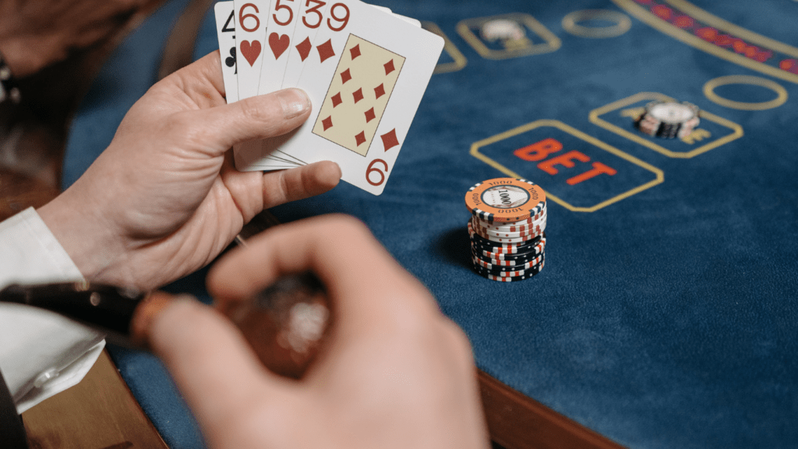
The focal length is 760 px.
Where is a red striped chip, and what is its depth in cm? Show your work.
Pixel: (505, 199)
Opposite edges: (465, 200), (545, 199)
Size in pixels = √((545 - 465)² + (200 - 199)²) = 80 px
Real size ≈ 4.0 cm
Depth = focal length × real size / size in pixels = 760 × 4.0 / 80 = 38.0 cm
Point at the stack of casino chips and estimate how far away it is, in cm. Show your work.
Pixel: (506, 228)
Opposite edges: (503, 178), (510, 281)
Size in pixels = √((510 - 503)² + (281 - 178)²) = 103 px
Real size ≈ 5.1 cm
Depth = focal length × real size / size in pixels = 760 × 5.1 / 103 = 37.6 cm
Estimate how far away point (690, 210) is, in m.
0.419
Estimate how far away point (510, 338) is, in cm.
34.5
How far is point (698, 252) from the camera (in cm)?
38.8
